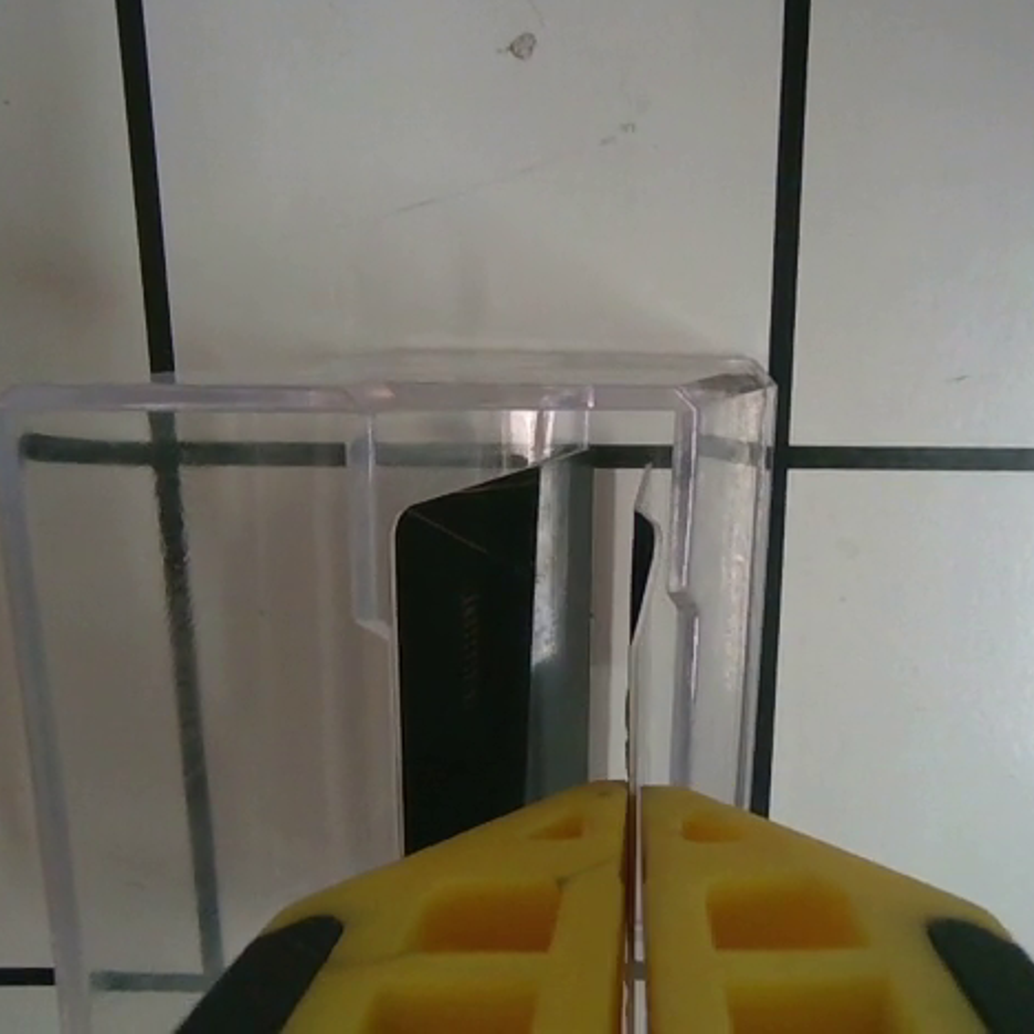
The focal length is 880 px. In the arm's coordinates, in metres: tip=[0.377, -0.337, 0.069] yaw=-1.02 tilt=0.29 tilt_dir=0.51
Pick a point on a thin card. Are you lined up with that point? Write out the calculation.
Thin card: at (630, 637)
Going straight down, the gripper lands at: (626, 655)
Gap right in the image: about 0.000 m
Gap up in the image: about 0.004 m
Image right, in the arm's axes = (cos(yaw), sin(yaw)) = (cos(-1.02), sin(-1.02)) = (0.523, -0.852)
Image up, in the arm's axes = (-sin(yaw), cos(yaw)) = (0.852, 0.523)
Move = gap right * image right + gap up * image up = 0.000 * (0.523, -0.852) + 0.004 * (0.852, 0.523) = (0.003, 0.002) m
Target = tip + move = (0.377, -0.337) + (0.003, 0.002) = (0.380, -0.335) m
Distance to move = sqrt(0.003^2 + 0.002^2) = 0.004 m
Lined up (within 0.02 m)? 0.004 < 0.02, so yes
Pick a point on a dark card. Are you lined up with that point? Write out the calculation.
Dark card: at (482, 659)
Going straight down, the gripper lands at: (626, 655)
Gap right in the image: about -0.018 m
Gap up in the image: about 0.015 m
Image right, in the arm's axes = (cos(yaw), sin(yaw)) = (cos(-1.02), sin(-1.02)) = (0.523, -0.852)
Image up, in the arm's axes = (-sin(yaw), cos(yaw)) = (0.852, 0.523)
Move = gap right * image right + gap up * image up = -0.018 * (0.523, -0.852) + 0.015 * (0.852, 0.523) = (0.003, 0.023) m
Target = tip + move = (0.377, -0.337) + (0.003, 0.023) = (0.380, -0.314) m
Distance to move = sqrt(0.003^2 + 0.023^2) = 0.023 m
Lined up (within 0.02 m)? 0.023 >= 0.02, so no
